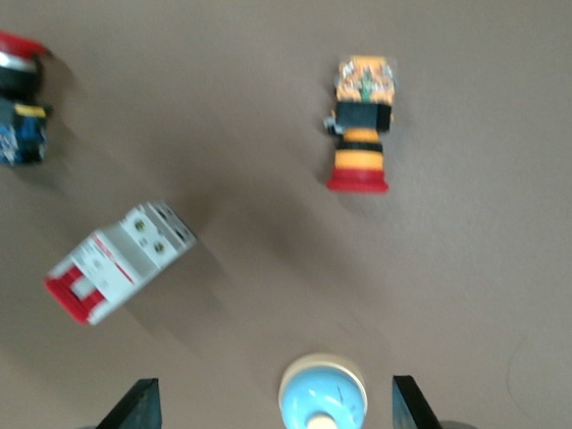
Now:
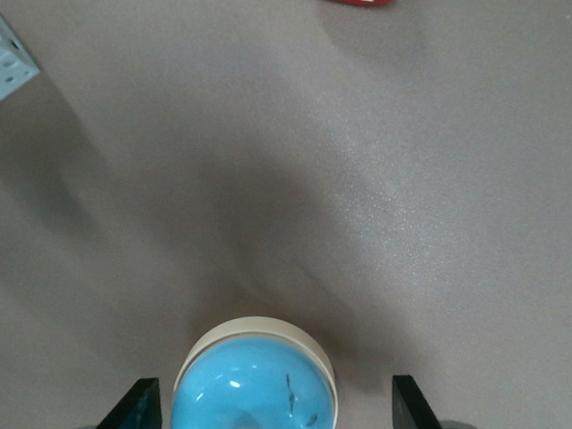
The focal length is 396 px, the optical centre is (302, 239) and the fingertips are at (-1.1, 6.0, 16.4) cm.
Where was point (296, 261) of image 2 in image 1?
[338, 323]
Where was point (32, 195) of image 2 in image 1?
[195, 299]
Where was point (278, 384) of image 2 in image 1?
[333, 391]
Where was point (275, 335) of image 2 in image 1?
[330, 366]
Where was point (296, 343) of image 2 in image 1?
[341, 370]
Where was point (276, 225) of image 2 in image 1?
[326, 304]
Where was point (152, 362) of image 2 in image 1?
[266, 382]
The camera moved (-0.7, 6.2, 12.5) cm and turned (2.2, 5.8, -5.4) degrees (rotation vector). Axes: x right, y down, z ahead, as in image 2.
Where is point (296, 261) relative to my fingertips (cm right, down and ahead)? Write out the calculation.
Same point in image 1: (338, 323)
Lens distortion: small
With the camera's turn undone = (338, 323) rotated by (-2.2, -5.8, 5.4) degrees = (289, 340)
Parallax in y = 340 - 261 = 79 px
Pixels from centre = 340 - 239 = 101 px
Depth = (focal length · move down - pixels from centre · move ahead) / parallax = (396 · 6.2 - 101 · 12.5) / 79 = (2455.2 - 1262.5) / 79 = 1192.7 / 79 = 15.1 cm
Right of the camera = (x - centre x) · depth / focal length = (296 - 302) · 15.1 / 396 = -0.2 cm
Down from the camera = (y - centre y) · depth / focal length = (261 - 239) · 15.1 / 396 = 0.8 cm
Offset = (right, down, depth) - fingertips = (-0.2, 0.8, 15.1) - (-1.1, 6.0, 16.4) = (0.9, -5.2, -1.3) cm
Would the fingertips close on that exact spot? no
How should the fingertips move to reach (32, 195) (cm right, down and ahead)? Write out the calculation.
Same point in image 1: (195, 299)
Lens distortion: small
With the camera's turn undone = (195, 299) rotated by (-2.2, -5.8, 5.4) degrees = (144, 304)
Parallax in x = 144 - 32 = 112 px
Pixels from centre = 144 - 302 = -158 px
Depth = (focal length · move right - pixels from centre · move ahead) / parallax = (396 · (-0.7) - (-158) · 12.5) / 112 = (-277.2 - (-1975)) / 112 = 1697.8 / 112 = 15.2 cm
Right of the camera = (x - centre x) · depth / focal length = (32 - 302) · 15.2 / 396 = -10.4 cm
Down from the camera = (y - centre y) · depth / focal length = (195 - 239) · 15.2 / 396 = -1.7 cm
Offset = (right, down, depth) - fingertips = (-10.4, -1.7, 15.2) - (-1.1, 6.0, 16.4) = (-9.3, -7.7, -1.2) cm
Would the fingertips close on that exact spot? no
